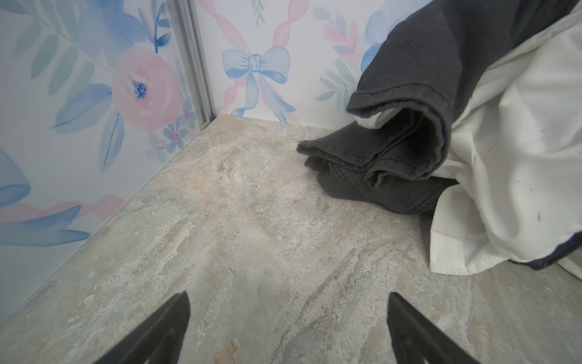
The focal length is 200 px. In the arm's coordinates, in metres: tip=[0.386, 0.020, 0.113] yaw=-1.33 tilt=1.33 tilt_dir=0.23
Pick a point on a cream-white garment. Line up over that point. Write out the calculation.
Cream-white garment: at (510, 213)
Where the gripper would land: (282, 362)
Error right in the picture ≈ 0.170 m
Error up in the picture ≈ 0.063 m
Picture right, in the arm's axes = (cos(yaw), sin(yaw)) = (cos(-1.33), sin(-1.33)) = (0.238, -0.971)
Picture up, in the arm's axes = (-sin(yaw), cos(yaw)) = (0.971, 0.238)
Move = error right * picture right + error up * picture up = 0.170 * (0.238, -0.971) + 0.063 * (0.971, 0.238) = (0.102, -0.150) m
New position = tip + move = (0.386, 0.020) + (0.102, -0.150) = (0.488, -0.130) m
Length of the move = sqrt(0.102^2 + (-0.150)^2) = 0.181 m
Lined up before the move (within 0.02 m)? 0.181 >= 0.02, so no
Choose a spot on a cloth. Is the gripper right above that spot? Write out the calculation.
Cloth: at (437, 52)
Where the gripper would land: (282, 362)
Error right in the picture ≈ 0.122 m
Error up in the picture ≈ 0.147 m
Picture right, in the arm's axes = (cos(yaw), sin(yaw)) = (cos(-1.33), sin(-1.33)) = (0.238, -0.971)
Picture up, in the arm's axes = (-sin(yaw), cos(yaw)) = (0.971, 0.238)
Move = error right * picture right + error up * picture up = 0.122 * (0.238, -0.971) + 0.147 * (0.971, 0.238) = (0.172, -0.083) m
New position = tip + move = (0.386, 0.020) + (0.172, -0.083) = (0.558, -0.063) m
Length of the move = sqrt(0.172^2 + (-0.083)^2) = 0.191 m
Lined up (within 0.02 m)? 0.191 >= 0.02, so no
